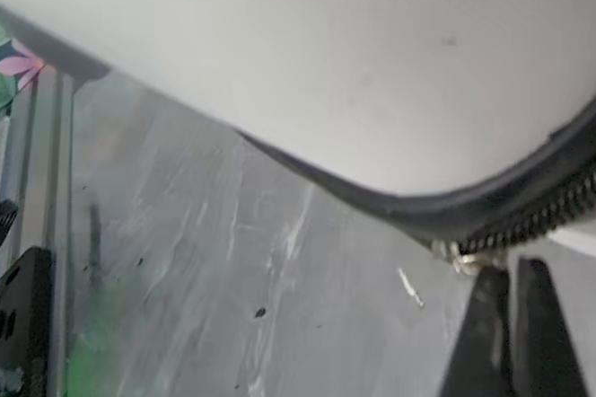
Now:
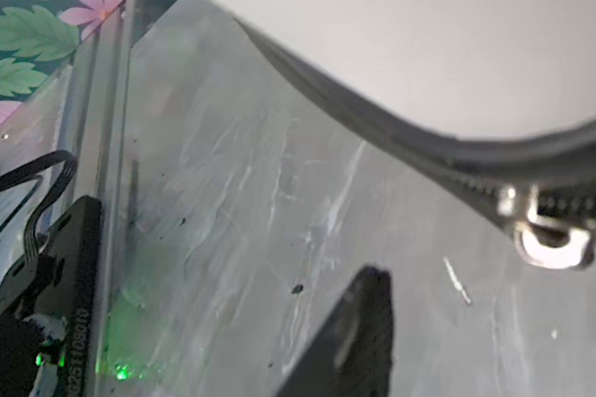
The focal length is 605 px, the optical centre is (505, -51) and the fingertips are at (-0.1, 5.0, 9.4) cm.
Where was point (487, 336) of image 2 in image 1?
[440, 333]
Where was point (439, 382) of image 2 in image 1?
[397, 379]
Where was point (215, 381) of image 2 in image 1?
out of view
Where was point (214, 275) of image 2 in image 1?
[175, 310]
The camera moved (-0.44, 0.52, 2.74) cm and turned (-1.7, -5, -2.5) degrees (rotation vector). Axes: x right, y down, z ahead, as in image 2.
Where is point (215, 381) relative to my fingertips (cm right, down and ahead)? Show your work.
Same point in image 1: out of view, so can't triangulate
Estimated depth: about 23.8 cm
Right of the camera: about -11.6 cm
Down from the camera: about 16.0 cm
From the fingertips = (right, down, depth) - fingertips = (-11.6, 16.0, 23.8) - (-0.1, 5.0, 9.4) = (-11.5, 11.0, 14.4) cm
Would the fingertips close on that exact spot? no
